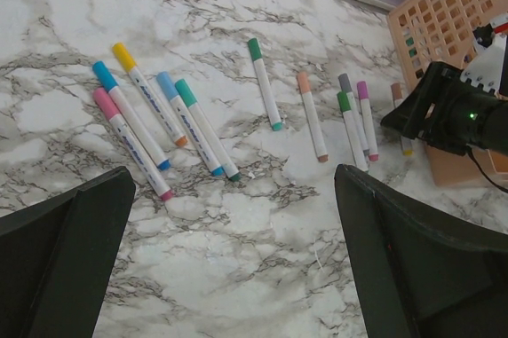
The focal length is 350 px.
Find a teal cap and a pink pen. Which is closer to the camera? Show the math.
Teal cap: pixel (182, 87), depth: about 37.0 cm
Pink pen: pixel (111, 112), depth: about 32.5 cm
Depths: 32.5 < 37.0
Closer to the camera: pink pen
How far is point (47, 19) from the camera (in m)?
0.335
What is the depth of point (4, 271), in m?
0.070
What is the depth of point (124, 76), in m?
0.352
